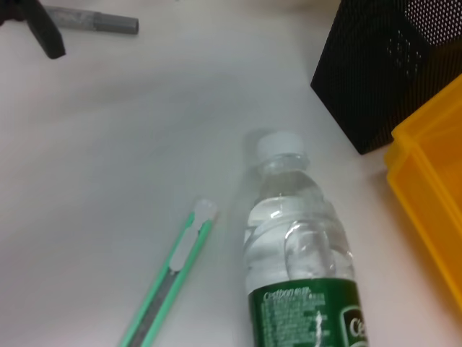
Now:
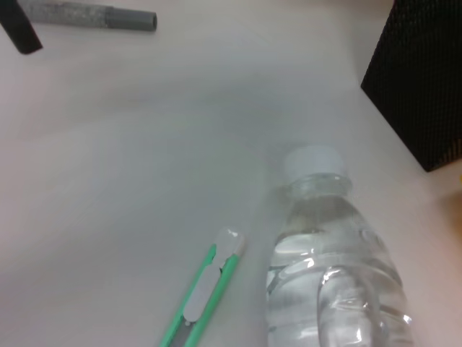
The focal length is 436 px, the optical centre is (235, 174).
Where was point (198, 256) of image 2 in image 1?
[180, 222]
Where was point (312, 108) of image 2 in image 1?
[272, 103]
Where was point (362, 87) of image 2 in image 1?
[311, 85]
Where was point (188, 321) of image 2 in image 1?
[173, 270]
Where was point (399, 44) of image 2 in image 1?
[338, 53]
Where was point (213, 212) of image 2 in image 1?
[191, 187]
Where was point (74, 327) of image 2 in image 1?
[80, 279]
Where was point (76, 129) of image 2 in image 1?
[72, 119]
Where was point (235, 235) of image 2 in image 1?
[210, 205]
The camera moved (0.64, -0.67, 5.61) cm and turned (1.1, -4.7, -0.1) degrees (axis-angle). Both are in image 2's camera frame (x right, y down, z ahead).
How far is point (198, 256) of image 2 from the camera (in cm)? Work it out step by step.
Match in image 1: (180, 222)
Lens distortion: small
Without the rotation = (180, 222) rotated by (-1.1, 4.7, 0.1) degrees = (216, 230)
Disparity in y = 230 - 256 = -26 px
Pixels from centre = 230 - 174 = 56 px
Depth = (focal length * move down - pixels from centre * move ahead) / disparity = (436 * (-0.67) - 56 * 5.61) / (-26) = (-292.12 - 314.16) / (-26) = -606.28 / (-26) = 23.3 cm
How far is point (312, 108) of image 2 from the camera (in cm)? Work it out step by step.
Match in image 1: (272, 103)
Lens distortion: small
Without the rotation = (272, 103) rotated by (-1.1, 4.7, 0.1) degrees = (308, 111)
Disparity in x = 308 - 312 = -4 px, too small to triangulate
Depth ≈ 27.7 cm
